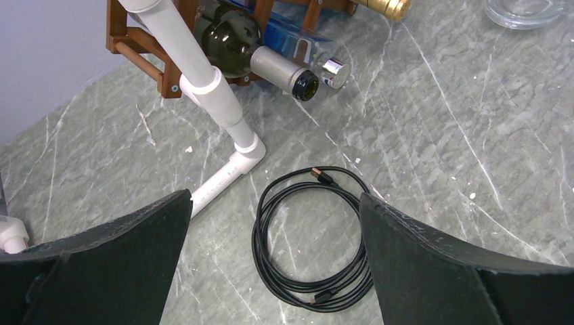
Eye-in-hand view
Question: how far the bottle seen at (228, 33) from gripper fingers
Answer: Around 221 millimeters, I'd say.

